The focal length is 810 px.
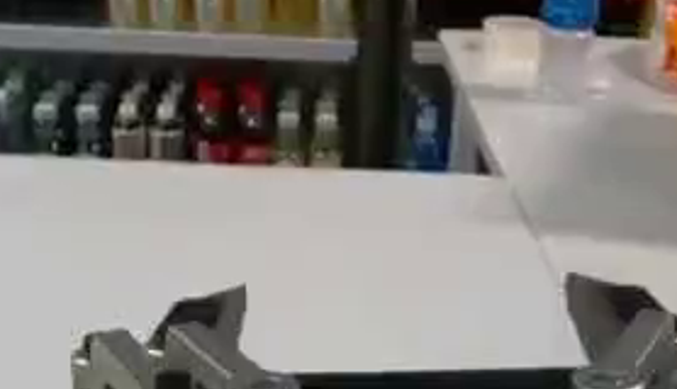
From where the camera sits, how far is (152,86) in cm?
159.3

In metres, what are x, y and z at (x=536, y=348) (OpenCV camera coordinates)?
(0.122, 0.094, 0.496)

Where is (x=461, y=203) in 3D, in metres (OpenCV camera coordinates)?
(0.105, 0.007, 0.685)

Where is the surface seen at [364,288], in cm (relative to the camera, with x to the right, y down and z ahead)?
(1.8, 6.3, 55.4)

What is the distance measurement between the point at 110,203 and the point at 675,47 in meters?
0.756

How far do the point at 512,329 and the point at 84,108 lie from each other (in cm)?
114.4

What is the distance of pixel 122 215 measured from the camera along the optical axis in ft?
2.082

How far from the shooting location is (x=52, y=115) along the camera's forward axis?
1473 millimetres

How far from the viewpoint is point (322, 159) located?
1.496m

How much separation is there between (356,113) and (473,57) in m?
0.345

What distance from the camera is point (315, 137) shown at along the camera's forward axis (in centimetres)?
147.8

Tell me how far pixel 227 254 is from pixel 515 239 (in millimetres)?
221

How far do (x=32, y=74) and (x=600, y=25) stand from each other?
3.567 feet

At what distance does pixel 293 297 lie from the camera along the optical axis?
53.8 cm

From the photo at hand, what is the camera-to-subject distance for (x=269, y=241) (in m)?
0.607

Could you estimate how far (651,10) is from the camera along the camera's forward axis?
4.632ft

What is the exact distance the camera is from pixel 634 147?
2.707 feet

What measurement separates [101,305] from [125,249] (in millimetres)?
72
